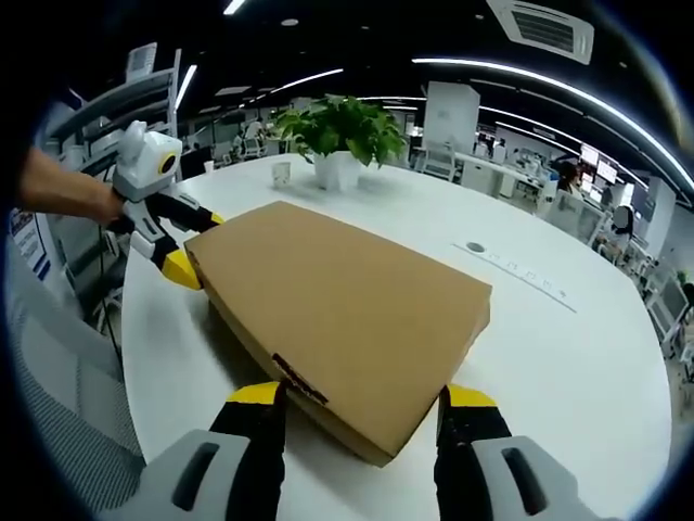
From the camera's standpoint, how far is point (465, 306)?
5.53 inches

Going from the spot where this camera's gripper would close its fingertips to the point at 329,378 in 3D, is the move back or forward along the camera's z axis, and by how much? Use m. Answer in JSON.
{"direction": "back", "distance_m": 0.027}

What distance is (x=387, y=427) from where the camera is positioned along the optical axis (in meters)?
0.08

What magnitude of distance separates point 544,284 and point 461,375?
299mm

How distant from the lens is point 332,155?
0.58 metres

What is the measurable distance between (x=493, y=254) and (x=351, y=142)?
1.415 ft

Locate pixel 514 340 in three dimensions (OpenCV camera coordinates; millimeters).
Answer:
(199, 78, 235)

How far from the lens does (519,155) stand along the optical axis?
4056 millimetres

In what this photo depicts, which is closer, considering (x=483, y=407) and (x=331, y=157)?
(x=483, y=407)

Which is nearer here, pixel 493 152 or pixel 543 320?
pixel 543 320

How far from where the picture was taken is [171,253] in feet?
0.55

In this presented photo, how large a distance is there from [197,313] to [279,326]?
0.675 feet

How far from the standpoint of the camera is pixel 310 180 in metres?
0.78

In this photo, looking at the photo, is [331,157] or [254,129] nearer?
[331,157]

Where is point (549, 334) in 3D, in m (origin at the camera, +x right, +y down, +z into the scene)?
(0.275, 0.081, 0.237)

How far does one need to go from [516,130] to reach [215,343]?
711.3cm

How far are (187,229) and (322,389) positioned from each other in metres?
0.28

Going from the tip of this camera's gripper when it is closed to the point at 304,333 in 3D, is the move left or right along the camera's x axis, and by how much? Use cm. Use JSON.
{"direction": "left", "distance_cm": 4.1}

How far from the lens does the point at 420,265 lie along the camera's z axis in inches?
6.92

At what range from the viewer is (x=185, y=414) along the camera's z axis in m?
0.14

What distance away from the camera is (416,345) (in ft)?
0.38

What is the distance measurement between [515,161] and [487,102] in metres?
1.76

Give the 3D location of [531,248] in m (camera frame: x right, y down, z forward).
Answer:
(0.443, -0.078, 0.458)

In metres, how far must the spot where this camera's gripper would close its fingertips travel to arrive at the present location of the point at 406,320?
0.04

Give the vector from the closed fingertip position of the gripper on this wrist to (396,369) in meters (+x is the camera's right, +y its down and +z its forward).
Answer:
(0.007, -0.011, -0.023)

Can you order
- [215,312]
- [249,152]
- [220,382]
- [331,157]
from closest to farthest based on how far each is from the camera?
[220,382] → [215,312] → [331,157] → [249,152]

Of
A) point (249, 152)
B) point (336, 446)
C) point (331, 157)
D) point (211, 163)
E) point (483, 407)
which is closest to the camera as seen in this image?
point (483, 407)
